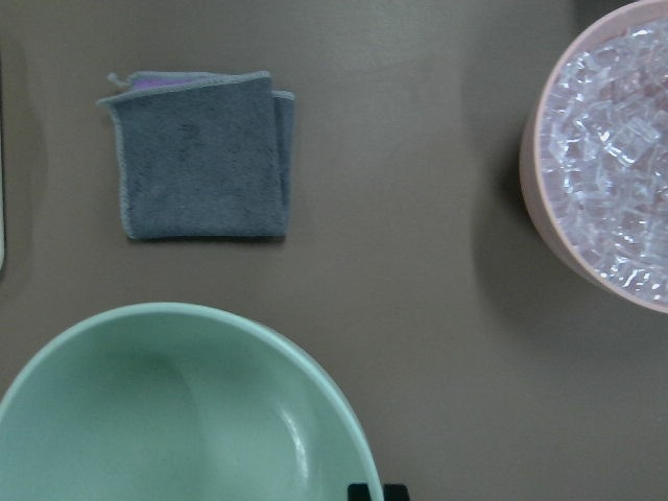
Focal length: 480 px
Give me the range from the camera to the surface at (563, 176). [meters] Somewhere near 0.336 meters.
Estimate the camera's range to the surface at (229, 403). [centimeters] Estimated at 19.9 centimeters.
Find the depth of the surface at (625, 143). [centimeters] The depth is 33.5 centimeters.
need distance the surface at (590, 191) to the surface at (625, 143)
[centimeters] Roughly 4.1 centimeters in a straight line.
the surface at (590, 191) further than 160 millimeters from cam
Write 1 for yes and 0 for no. 1
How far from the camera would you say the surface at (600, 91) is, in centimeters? Looks like 33.4 centimeters.
